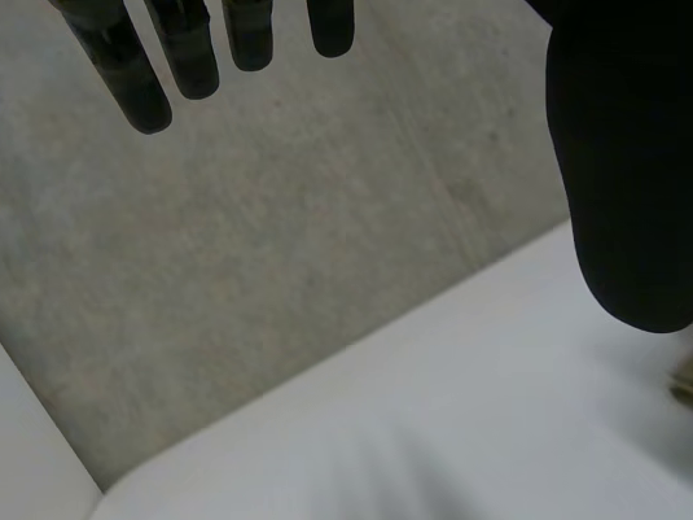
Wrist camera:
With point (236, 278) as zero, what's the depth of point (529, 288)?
-96 mm

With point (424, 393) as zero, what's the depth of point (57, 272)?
160 mm

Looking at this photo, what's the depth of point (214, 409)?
666 mm

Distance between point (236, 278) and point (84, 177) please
218 mm

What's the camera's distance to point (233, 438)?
589 mm

